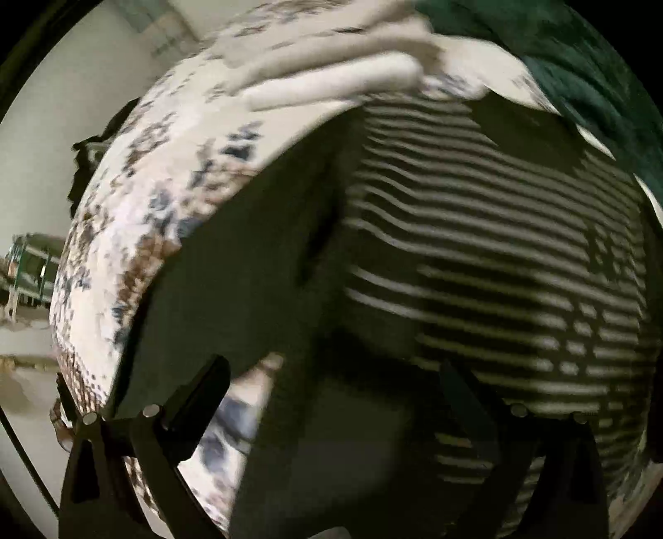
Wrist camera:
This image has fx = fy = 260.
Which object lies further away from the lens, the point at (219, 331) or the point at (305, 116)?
the point at (305, 116)

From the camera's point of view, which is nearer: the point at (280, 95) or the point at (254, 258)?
the point at (254, 258)

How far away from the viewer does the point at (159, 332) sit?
260 mm

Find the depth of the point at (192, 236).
283 mm

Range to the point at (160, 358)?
251 mm

